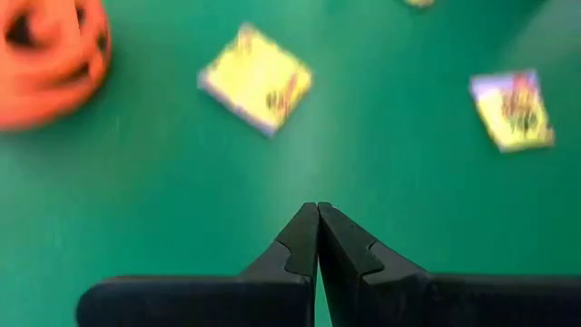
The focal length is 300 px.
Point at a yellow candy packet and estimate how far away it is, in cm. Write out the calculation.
Position in the image: (257, 78)
Edges: (221, 53), (294, 106)
Size in pixels = √((294 - 221)² + (106 - 53)²) = 90 px
Actual size ≈ 8.5 cm
Distance = focal length × actual size / size in pixels = 300 × 8.5 / 90 = 28.3 cm
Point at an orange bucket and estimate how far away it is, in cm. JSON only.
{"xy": [55, 40], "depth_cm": 18.5}
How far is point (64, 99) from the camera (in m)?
0.222
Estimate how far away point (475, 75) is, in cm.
31.8
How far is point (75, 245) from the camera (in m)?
0.223
